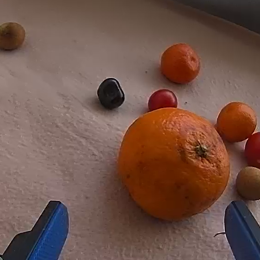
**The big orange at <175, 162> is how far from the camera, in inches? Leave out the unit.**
6.2

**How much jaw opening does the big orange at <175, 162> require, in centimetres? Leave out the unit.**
6.7

